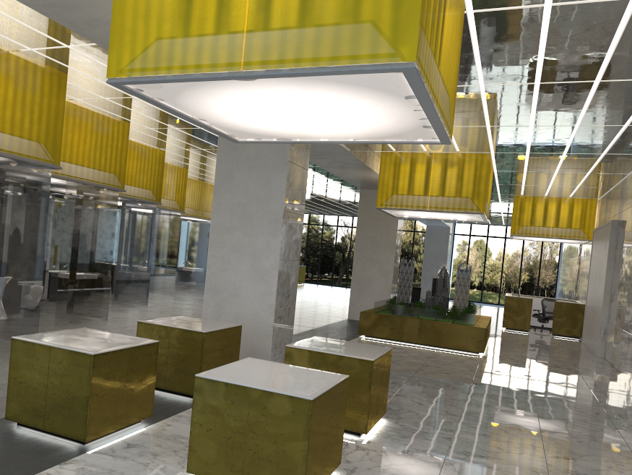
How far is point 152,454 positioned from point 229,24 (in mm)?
4837

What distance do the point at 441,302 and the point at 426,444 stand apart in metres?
12.7

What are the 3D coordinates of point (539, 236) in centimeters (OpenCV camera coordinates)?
(934, -2, 2928)

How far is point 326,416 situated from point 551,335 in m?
24.7

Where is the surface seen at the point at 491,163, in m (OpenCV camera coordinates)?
(5.20, -2.25, 20.53)

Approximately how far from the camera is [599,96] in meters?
12.8

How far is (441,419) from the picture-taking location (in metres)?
10.8

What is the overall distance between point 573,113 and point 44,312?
14.5m

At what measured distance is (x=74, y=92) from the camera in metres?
14.2

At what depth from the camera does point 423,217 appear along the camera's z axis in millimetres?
22583

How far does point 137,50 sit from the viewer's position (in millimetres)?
6091

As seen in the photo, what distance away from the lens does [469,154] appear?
19.5m

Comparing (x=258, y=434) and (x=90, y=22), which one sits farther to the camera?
(x=90, y=22)

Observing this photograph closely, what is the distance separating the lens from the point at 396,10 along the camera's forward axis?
5.41 meters

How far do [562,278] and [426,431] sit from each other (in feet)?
122

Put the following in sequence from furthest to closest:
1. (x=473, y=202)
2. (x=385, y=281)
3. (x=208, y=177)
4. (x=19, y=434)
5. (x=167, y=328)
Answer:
1. (x=208, y=177)
2. (x=385, y=281)
3. (x=473, y=202)
4. (x=167, y=328)
5. (x=19, y=434)

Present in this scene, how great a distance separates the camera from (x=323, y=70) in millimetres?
5548

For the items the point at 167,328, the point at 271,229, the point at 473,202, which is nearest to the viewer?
the point at 167,328

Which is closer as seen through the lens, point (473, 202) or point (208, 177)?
point (473, 202)

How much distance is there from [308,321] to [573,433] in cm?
1315

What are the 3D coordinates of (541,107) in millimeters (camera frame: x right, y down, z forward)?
(4401, -2596, 13762)

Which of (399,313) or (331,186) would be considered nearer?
(399,313)

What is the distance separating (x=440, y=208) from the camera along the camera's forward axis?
19.6 metres
